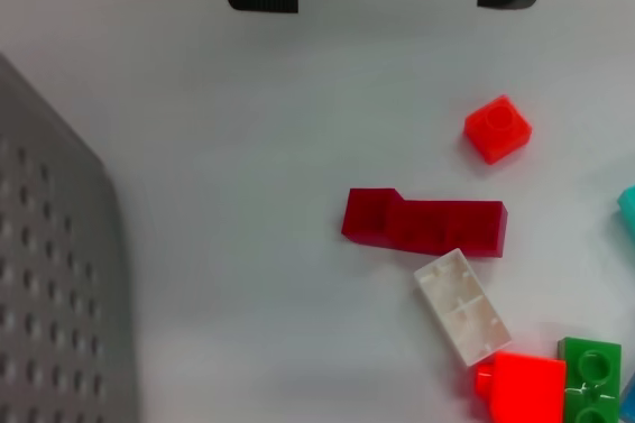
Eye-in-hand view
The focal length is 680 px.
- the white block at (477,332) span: 31 mm.
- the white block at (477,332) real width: 15 mm.
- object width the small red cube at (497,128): 17 mm.
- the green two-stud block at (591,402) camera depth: 188 mm.
